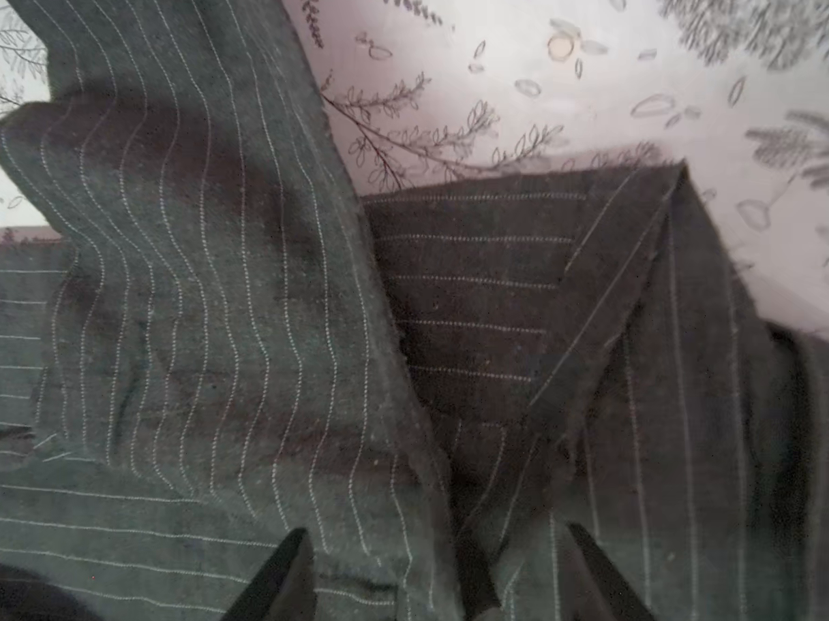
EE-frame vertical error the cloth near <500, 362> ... Up 1.2 cm
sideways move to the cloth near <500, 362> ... Right 2.0 cm
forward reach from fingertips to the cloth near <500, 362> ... 4.8 cm
